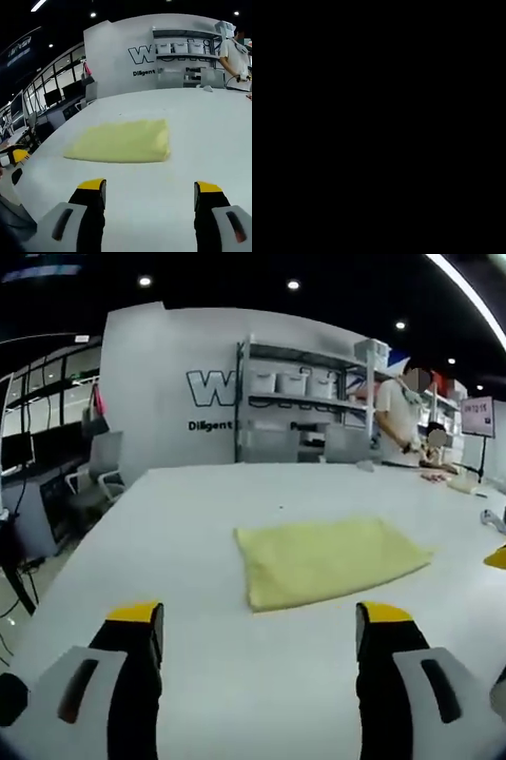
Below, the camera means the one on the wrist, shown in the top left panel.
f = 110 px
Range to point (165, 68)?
200.1 cm
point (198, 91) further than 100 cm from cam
no
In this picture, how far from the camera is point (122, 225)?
13.2 cm
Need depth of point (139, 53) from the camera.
224.0 cm
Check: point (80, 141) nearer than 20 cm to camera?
no
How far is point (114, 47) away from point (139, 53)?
65.5 cm
